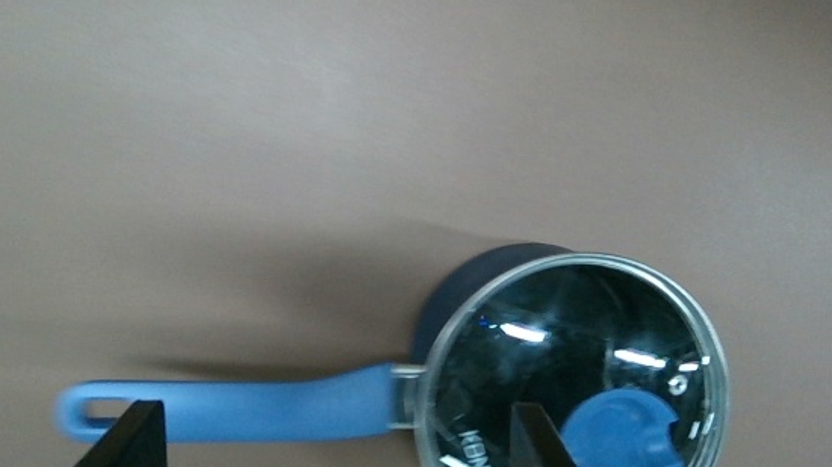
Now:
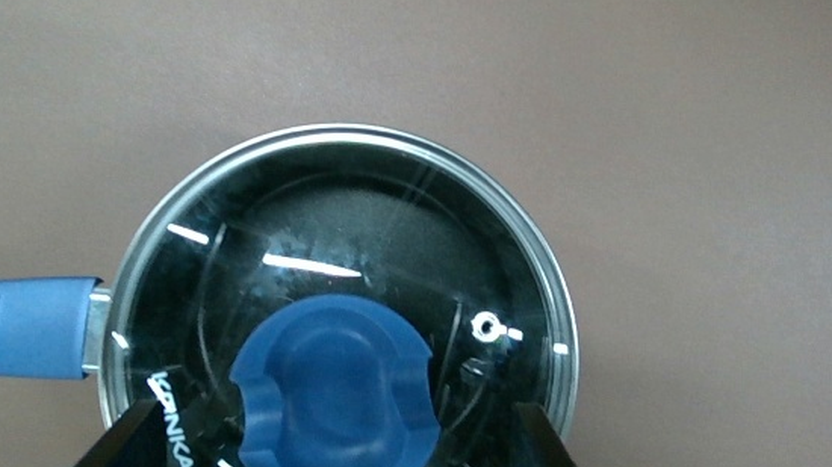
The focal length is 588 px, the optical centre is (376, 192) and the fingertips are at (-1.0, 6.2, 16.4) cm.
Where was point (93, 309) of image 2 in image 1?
[397, 384]
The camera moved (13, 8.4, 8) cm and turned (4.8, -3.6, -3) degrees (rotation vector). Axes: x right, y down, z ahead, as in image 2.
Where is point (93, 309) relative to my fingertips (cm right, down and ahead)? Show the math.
Match in image 1: (397, 384)
Lens distortion: small
Without the rotation = (397, 384) rotated by (-4.8, 3.6, 3) degrees = (424, 443)
Disparity in x = 424 - 93 = 331 px
Pixels from centre = 424 - 376 = 48 px
Depth = (focal length * move right - pixels from centre * move ahead) / disparity = (588 * 13 - 48 * 8) / 331 = (7644 - 384) / 331 = 7260 / 331 = 21.9 cm
Right of the camera: about -10.7 cm
Down from the camera: about 4.4 cm
Offset = (right, down, depth) - fingertips = (-10.7, 4.4, 21.9) - (-1.0, 6.2, 16.4) = (-9.7, -1.8, 5.5) cm
Between the fingers? no
